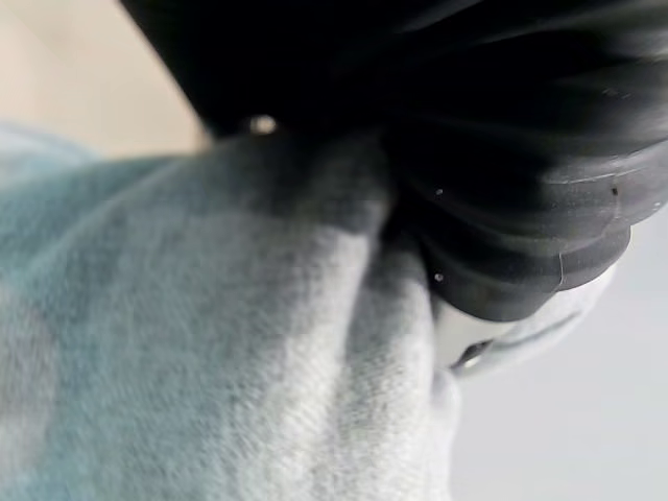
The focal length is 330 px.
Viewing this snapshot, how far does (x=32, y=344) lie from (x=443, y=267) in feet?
0.25

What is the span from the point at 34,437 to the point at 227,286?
43 mm

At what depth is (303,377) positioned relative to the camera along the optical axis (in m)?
0.06

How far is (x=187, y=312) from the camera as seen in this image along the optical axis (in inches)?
2.38

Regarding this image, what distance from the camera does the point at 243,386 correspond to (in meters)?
0.06

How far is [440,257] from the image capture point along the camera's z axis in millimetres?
59

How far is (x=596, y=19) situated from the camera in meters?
0.04

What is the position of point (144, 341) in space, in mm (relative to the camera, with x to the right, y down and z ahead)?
(-36, 13, 60)

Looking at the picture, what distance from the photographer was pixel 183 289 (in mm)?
62

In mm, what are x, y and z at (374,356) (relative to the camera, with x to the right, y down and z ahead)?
(6, 16, 59)

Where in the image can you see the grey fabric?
[209, 344]

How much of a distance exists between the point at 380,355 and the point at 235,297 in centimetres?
2.8

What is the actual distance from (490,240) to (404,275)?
16 millimetres

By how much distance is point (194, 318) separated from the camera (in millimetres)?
60

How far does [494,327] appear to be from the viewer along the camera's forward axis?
0.233 ft
